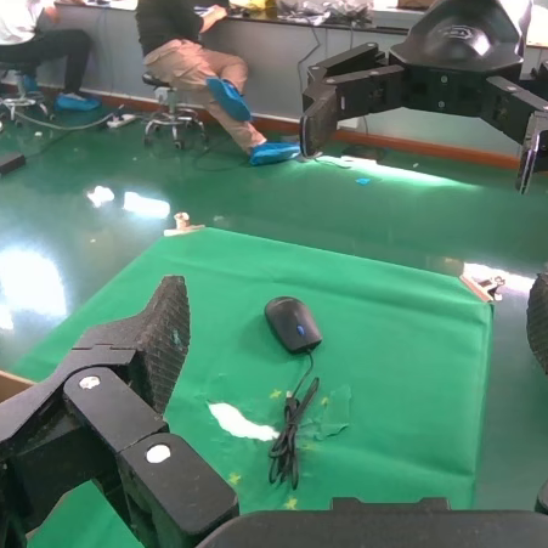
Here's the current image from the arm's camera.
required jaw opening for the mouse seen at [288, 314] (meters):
0.055
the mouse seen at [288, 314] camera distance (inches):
28.9
